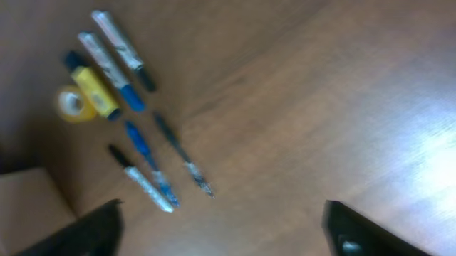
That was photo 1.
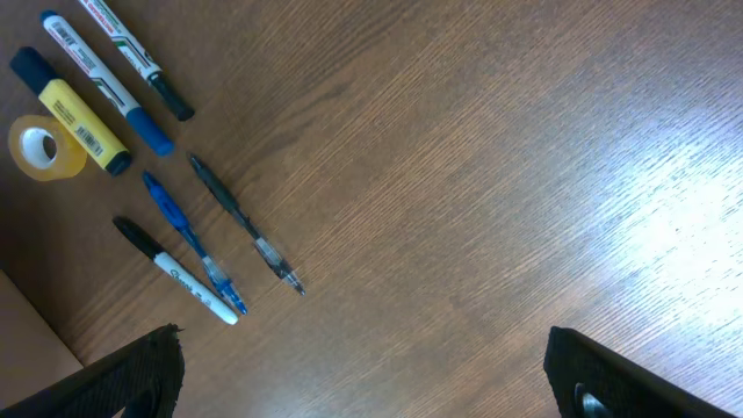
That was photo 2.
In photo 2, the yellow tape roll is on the left.
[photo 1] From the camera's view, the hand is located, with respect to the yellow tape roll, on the right.
